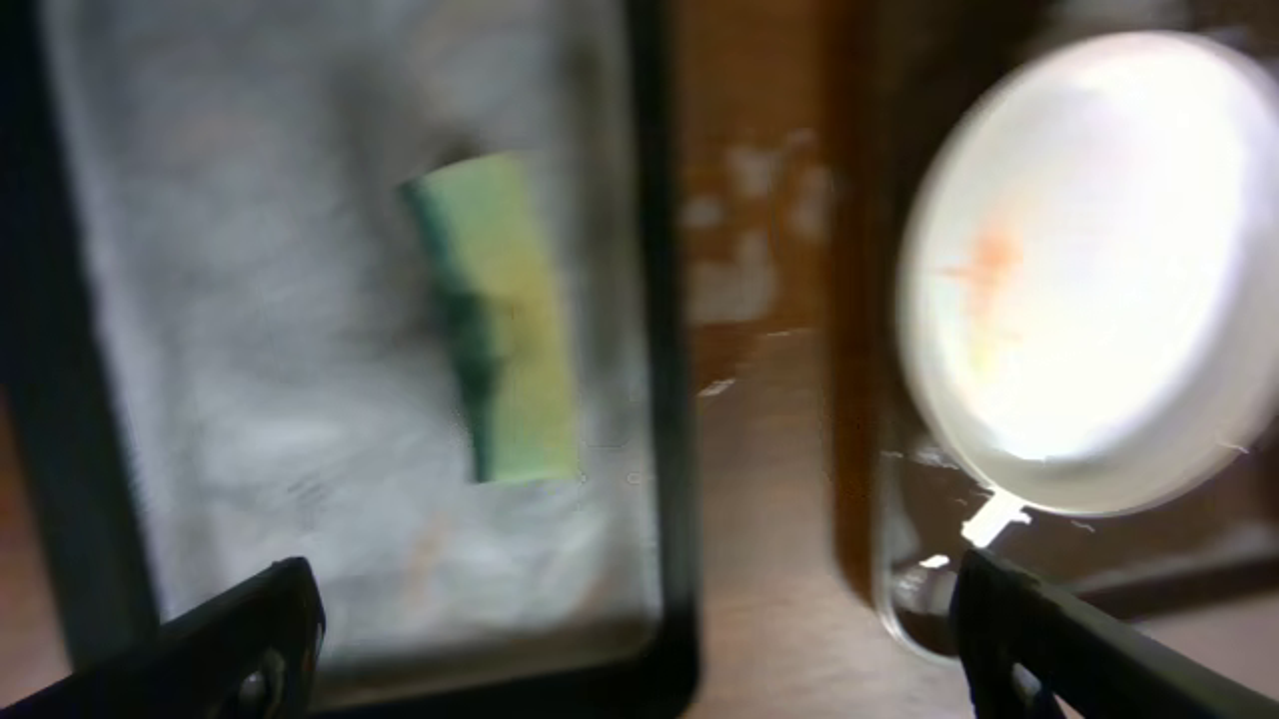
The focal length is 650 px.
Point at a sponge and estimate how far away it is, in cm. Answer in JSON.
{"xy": [468, 198], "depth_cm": 17.3}
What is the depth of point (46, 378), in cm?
20.3
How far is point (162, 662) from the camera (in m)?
0.067
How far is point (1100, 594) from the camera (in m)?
0.297
